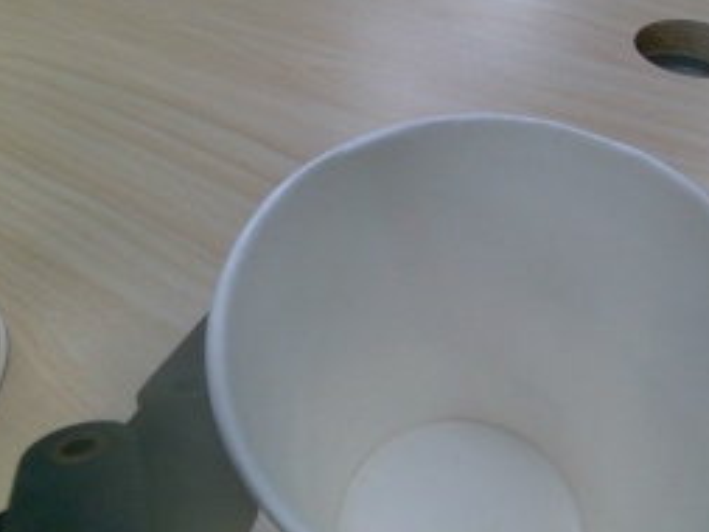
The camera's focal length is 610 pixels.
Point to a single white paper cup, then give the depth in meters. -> [491, 371], 0.11 m
